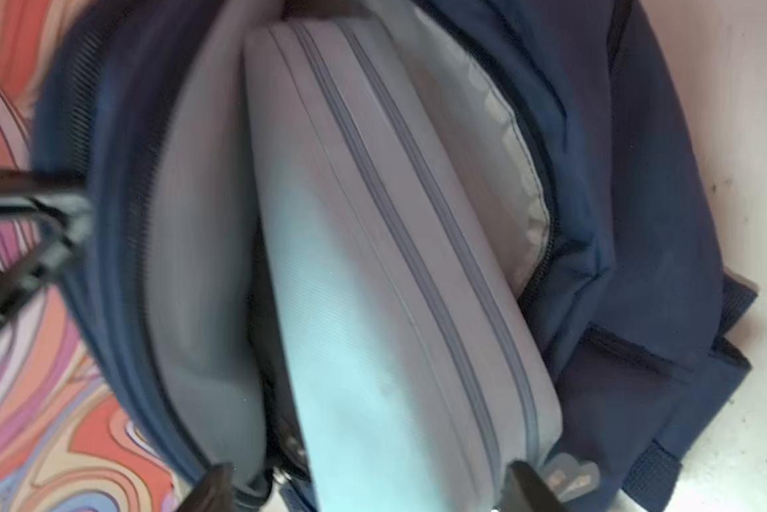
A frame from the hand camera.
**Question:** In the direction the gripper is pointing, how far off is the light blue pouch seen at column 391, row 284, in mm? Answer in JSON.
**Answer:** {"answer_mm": 63}

